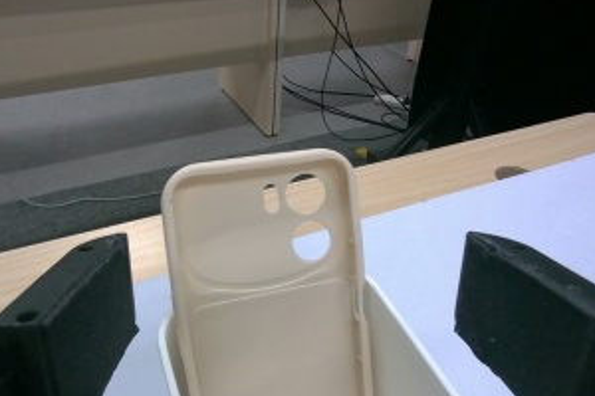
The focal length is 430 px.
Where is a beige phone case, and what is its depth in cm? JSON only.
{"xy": [268, 307], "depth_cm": 19.0}
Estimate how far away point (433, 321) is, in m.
0.293
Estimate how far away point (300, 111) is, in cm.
196.0
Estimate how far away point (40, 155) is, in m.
1.698
